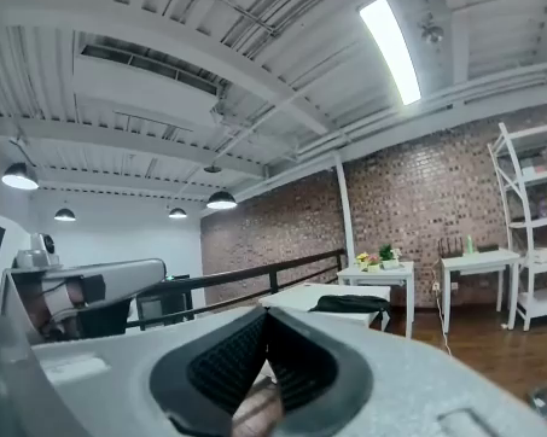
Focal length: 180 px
Question: So how far away from us is the bag near [351, 303] in this picture in feet?
Answer: 3.0

Question: what is distance between the bag near [351, 303] and pixel [174, 228]
In feet, please.
Answer: 20.7

Question: Range to pixel [316, 109] in feet?
Answer: 7.8

Question: For this image, determine the depth of pixel [405, 169]. In feet, please.
Answer: 7.3

Question: Based on this photo, what's the distance between pixel [316, 109] and pixel [211, 217] in feet?
Answer: 16.1

